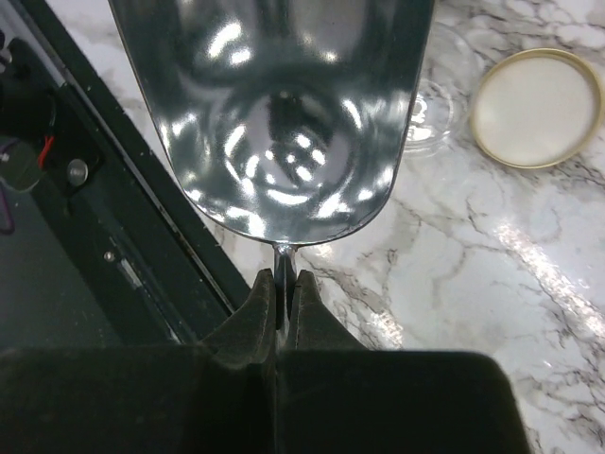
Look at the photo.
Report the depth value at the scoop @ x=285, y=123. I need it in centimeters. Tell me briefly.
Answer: Somewhere near 11.7 centimeters.
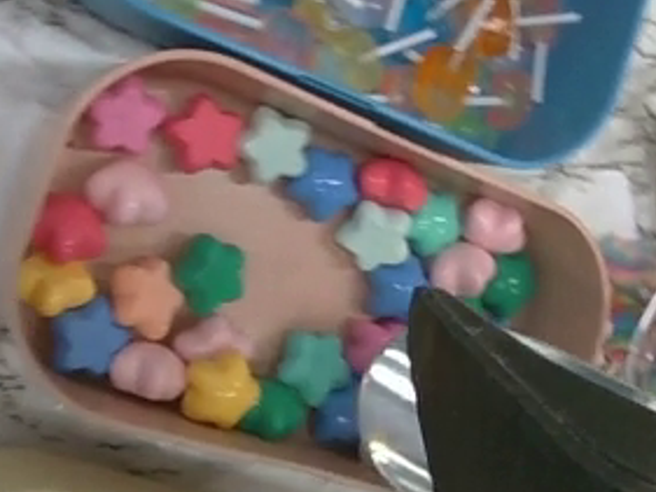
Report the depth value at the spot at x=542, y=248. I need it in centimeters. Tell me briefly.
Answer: Somewhere near 32.1 centimeters.
